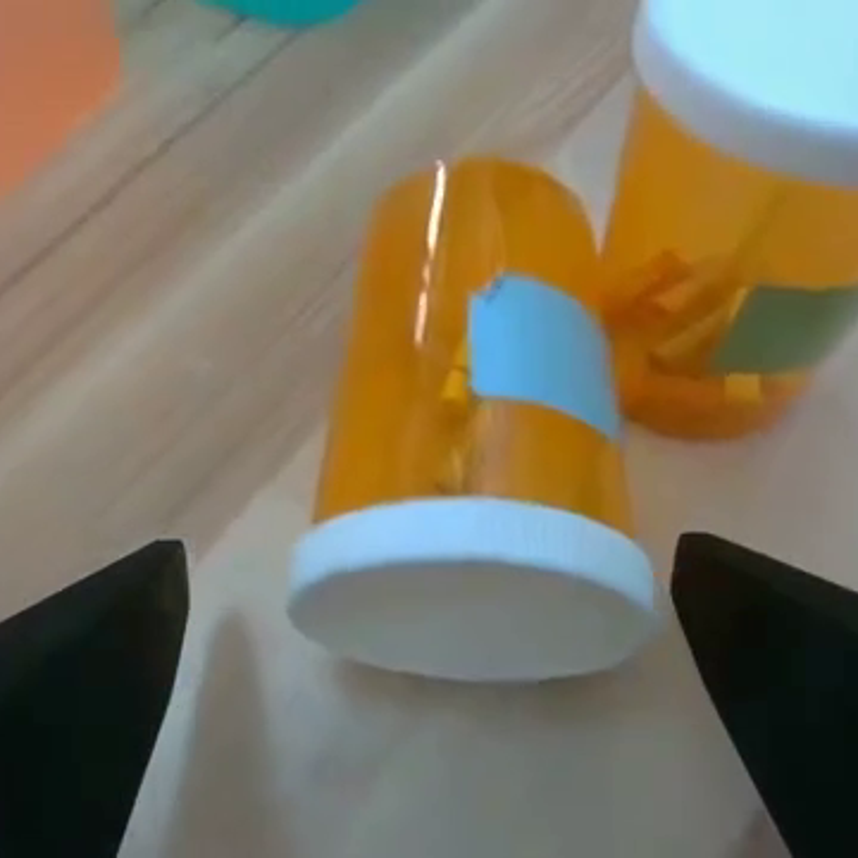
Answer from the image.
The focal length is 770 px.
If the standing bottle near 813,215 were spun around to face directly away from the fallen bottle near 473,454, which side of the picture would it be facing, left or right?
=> Right.
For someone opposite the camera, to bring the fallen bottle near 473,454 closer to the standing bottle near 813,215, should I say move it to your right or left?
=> Left.
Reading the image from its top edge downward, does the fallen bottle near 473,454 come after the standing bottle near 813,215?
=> Yes.
